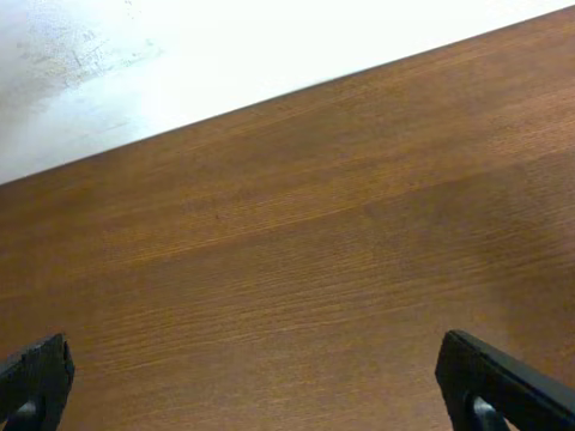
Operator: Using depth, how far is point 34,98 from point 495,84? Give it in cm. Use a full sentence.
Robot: In the real scene, point 34,98 and point 495,84 are separated by 45.9 centimetres, point to point.
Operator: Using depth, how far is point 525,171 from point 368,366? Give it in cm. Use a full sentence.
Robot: In the real scene, point 525,171 and point 368,366 are separated by 23.4 centimetres, point to point.
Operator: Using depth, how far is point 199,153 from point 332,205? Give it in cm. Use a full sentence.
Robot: In the real scene, point 199,153 and point 332,205 are separated by 16.3 centimetres, point to point.
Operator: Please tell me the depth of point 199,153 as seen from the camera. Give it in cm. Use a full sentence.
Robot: Measured from the camera, point 199,153 is 43.9 centimetres away.
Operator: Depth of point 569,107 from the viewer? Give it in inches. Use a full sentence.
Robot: Relative to the camera, point 569,107 sits at a depth of 15.4 inches.
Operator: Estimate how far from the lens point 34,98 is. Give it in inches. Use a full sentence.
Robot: The depth of point 34,98 is 14.0 inches.
